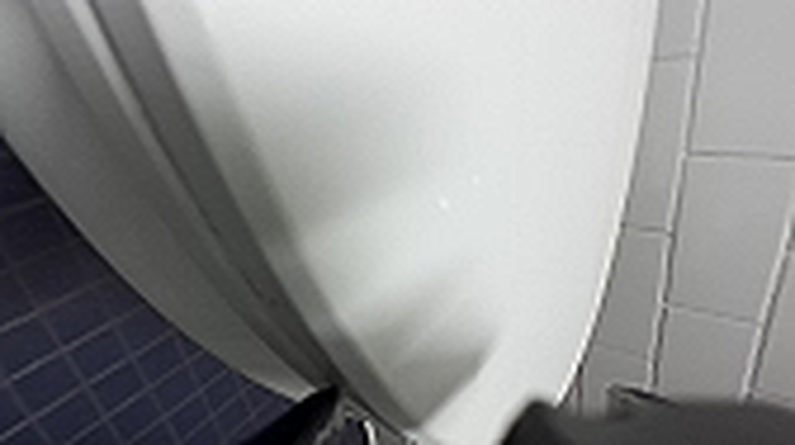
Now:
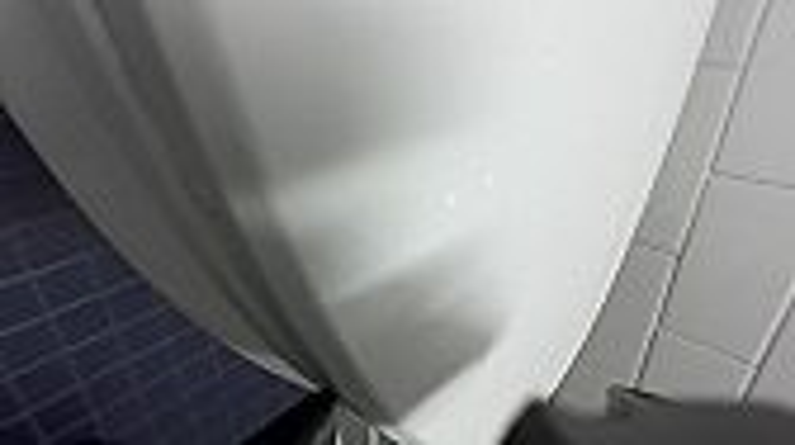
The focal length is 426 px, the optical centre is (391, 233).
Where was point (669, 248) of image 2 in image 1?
[661, 228]
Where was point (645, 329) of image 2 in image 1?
[653, 308]
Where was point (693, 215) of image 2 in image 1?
[677, 196]
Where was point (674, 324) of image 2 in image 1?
[679, 298]
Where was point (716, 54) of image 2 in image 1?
[668, 49]
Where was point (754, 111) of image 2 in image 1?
[715, 92]
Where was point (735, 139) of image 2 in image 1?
[703, 120]
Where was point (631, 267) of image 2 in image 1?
[626, 251]
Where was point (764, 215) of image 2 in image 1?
[742, 186]
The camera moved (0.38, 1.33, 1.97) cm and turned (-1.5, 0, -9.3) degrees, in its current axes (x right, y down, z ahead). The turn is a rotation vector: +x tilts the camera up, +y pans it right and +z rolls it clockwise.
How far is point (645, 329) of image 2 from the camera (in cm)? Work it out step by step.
Match in image 1: (653, 308)
Lens distortion: small
With the camera's turn undone = (653, 308) rotated by (1.5, 0, 9.3) degrees = (637, 338)
Disparity in y = 338 - 329 = 9 px, too small to triangulate
Estimated depth: about 42.2 cm
